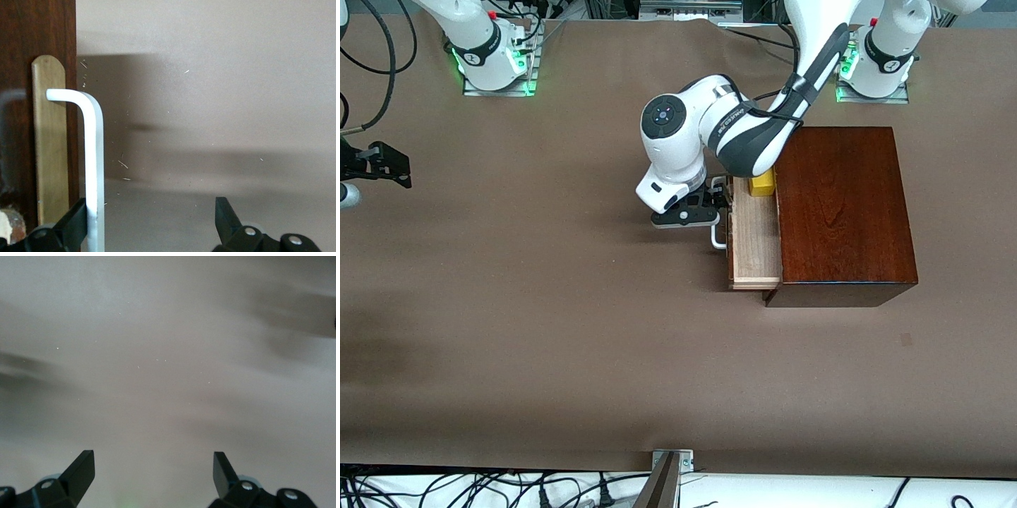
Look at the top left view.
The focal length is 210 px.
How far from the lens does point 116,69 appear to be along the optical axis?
27.7 centimetres

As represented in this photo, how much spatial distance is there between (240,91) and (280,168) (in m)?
0.108

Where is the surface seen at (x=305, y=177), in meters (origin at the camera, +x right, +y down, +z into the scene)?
(0.168, 0.064, 0.253)

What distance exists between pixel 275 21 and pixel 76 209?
0.275m

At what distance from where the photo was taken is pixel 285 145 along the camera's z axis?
0.830 feet

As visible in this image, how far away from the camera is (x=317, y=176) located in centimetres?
25.1

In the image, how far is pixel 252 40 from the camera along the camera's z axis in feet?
0.811

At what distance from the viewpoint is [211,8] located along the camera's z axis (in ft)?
0.824

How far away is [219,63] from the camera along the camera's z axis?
25.6cm

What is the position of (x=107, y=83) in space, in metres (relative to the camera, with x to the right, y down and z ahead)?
(-0.081, -0.057, 0.280)

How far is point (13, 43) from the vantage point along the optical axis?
12.8 centimetres

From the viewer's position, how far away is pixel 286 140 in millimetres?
252

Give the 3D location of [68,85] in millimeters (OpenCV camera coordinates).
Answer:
(-79, -32, 167)

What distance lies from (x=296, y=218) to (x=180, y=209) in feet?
0.486

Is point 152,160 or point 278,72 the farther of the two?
point 152,160

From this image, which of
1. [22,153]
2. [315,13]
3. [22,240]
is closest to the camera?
[22,240]

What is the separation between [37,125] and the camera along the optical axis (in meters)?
0.139

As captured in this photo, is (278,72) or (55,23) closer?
(55,23)

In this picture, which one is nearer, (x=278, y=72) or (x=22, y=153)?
(x=22, y=153)

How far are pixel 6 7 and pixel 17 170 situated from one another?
99 millimetres

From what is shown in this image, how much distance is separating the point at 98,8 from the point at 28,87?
18.7cm

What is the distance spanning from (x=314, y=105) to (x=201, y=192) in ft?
0.569

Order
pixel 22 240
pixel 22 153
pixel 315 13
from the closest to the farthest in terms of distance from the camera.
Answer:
pixel 22 240, pixel 22 153, pixel 315 13
